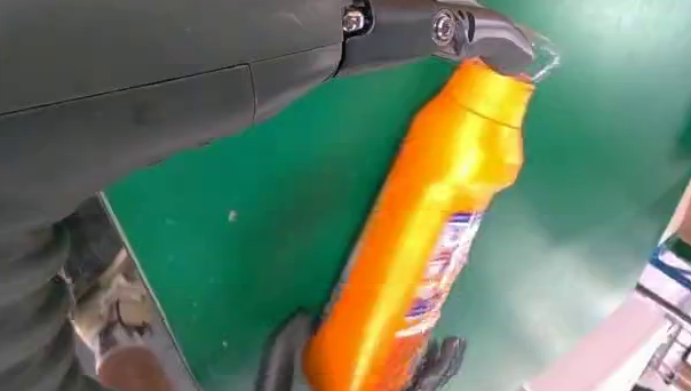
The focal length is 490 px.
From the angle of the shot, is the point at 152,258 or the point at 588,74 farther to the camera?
the point at 588,74

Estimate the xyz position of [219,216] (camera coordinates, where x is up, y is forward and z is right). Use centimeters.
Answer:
(-1.1, 28.3, -6.9)

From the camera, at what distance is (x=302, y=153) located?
0.947 ft

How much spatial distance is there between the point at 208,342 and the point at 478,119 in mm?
224

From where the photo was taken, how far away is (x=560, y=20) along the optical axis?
34.1cm

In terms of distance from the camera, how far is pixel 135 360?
1.004m

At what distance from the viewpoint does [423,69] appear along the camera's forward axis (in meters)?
0.301

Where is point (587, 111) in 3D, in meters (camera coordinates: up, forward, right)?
(0.078, 0.430, 0.225)

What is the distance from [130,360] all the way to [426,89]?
3.011ft

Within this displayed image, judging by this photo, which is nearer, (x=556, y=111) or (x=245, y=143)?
(x=245, y=143)

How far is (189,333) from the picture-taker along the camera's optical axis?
321 mm

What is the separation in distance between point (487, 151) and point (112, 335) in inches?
38.78

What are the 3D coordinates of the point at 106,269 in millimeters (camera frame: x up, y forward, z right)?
(-154, 1102, -499)

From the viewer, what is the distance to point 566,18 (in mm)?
344

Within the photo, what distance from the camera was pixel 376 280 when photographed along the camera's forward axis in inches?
12.40

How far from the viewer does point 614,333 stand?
1.424m

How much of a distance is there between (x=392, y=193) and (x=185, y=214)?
12.1 cm

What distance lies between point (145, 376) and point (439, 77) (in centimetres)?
90.4

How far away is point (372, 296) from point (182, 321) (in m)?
0.116

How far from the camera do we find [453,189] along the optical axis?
288 millimetres

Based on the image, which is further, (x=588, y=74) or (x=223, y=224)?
(x=588, y=74)
